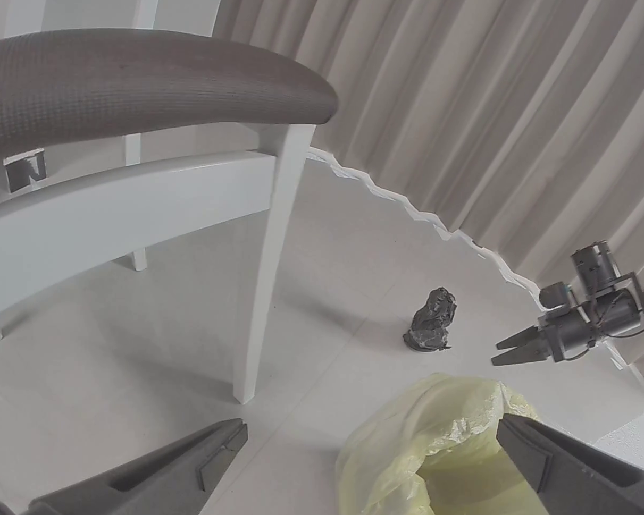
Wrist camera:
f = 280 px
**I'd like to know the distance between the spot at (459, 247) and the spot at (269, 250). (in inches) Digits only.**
40.9

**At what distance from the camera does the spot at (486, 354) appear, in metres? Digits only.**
0.632

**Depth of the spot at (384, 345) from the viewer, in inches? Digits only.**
23.1

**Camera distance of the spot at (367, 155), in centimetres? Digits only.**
130.4

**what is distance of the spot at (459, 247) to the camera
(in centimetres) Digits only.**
107.0

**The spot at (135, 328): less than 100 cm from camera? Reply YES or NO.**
YES.

